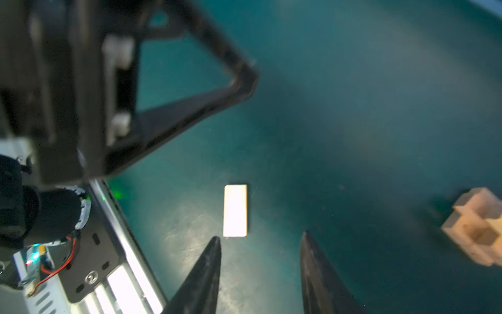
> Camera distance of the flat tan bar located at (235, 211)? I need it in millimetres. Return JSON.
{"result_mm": 233}
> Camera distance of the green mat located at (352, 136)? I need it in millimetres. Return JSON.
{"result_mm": 274}
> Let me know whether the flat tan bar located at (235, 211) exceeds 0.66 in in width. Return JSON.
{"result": true}
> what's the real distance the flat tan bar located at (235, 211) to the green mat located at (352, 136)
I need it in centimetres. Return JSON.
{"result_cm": 20.6}
